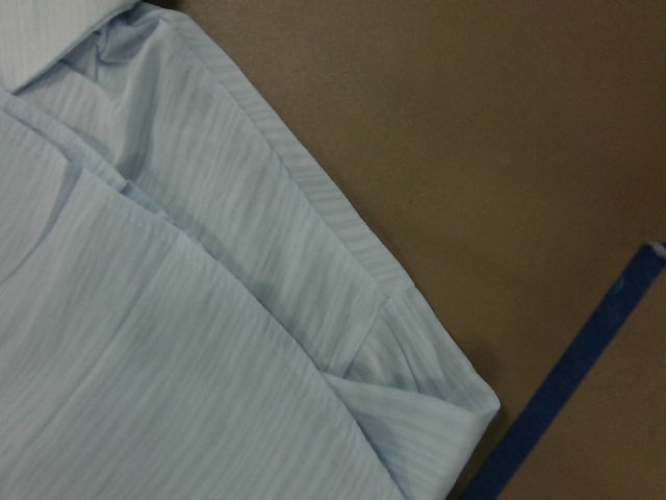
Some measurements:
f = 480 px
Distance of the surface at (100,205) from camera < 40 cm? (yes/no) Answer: yes
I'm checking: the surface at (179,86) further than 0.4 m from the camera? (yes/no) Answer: no
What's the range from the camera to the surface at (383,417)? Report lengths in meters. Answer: 0.171 m
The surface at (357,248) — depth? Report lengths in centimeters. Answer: 18.1 cm
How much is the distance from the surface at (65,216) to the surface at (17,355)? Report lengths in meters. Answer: 0.063 m
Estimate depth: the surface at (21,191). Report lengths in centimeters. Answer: 21.2 cm
